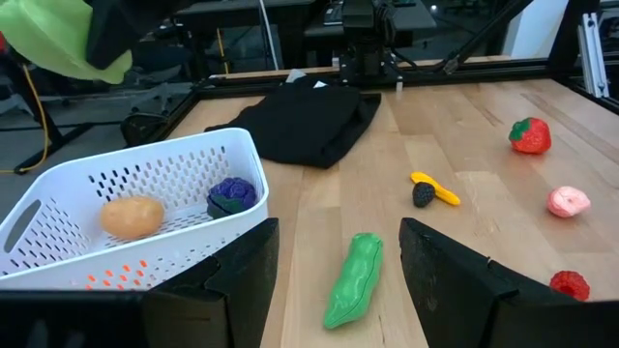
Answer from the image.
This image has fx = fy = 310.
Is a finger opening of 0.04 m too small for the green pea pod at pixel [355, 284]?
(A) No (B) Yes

(A)

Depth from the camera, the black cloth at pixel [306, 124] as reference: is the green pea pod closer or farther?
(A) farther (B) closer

(B)

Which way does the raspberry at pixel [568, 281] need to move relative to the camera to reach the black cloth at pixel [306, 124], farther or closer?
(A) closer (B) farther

(B)

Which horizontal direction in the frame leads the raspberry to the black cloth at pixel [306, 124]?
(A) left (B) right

(A)

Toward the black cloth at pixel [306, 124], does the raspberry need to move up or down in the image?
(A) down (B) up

(B)

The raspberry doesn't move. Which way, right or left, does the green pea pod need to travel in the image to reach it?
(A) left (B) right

(B)

